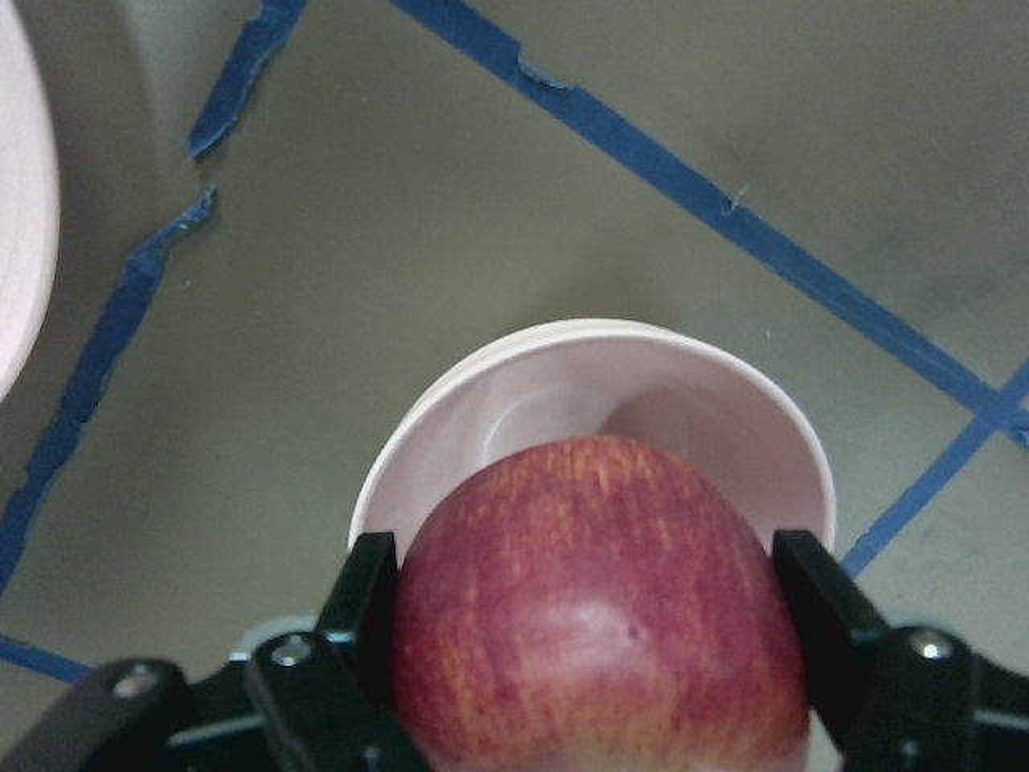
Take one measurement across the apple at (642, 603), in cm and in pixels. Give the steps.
True size ≈ 6.8 cm
Endpoints: (397, 603), (783, 603)
Apparent size = 783 - 397 = 386 px
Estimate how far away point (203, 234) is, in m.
0.202
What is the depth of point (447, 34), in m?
0.190
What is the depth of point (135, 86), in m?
0.187
